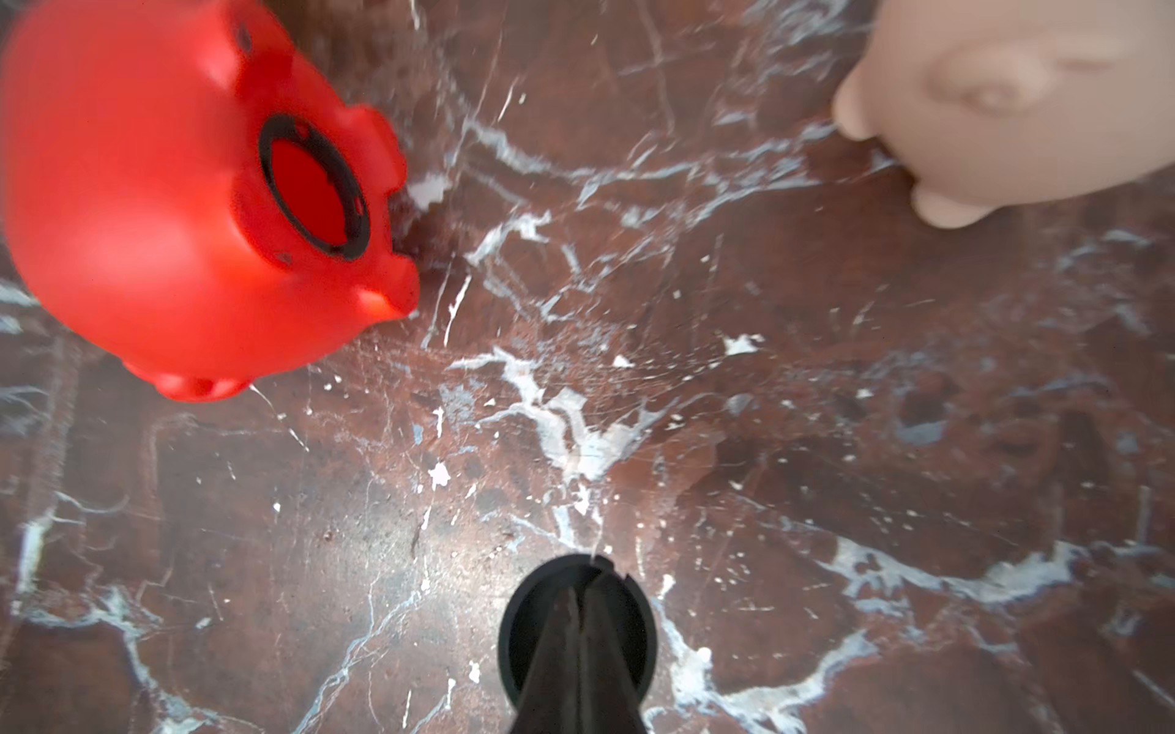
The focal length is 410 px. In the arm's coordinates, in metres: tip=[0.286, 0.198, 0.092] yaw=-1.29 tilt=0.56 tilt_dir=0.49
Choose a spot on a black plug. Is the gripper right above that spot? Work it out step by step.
Black plug: at (521, 629)
Going straight down, the gripper lands at: (601, 513)
Error right in the image: about -0.013 m
Error up in the image: about -0.005 m
Image right, in the arm's axes = (cos(yaw), sin(yaw)) = (cos(-1.29), sin(-1.29)) = (0.277, -0.961)
Image up, in the arm's axes = (-sin(yaw), cos(yaw)) = (0.961, 0.277)
Move = error right * image right + error up * image up = -0.013 * (0.277, -0.961) + (-0.005) * (0.961, 0.277) = (-0.008, 0.011) m
New position = tip + move = (0.286, 0.198) + (-0.008, 0.011) = (0.278, 0.209) m
Length of the move = sqrt((-0.008)^2 + 0.011^2) = 0.014 m
Lined up (within 0.02 m)? 0.014 < 0.02, so yes
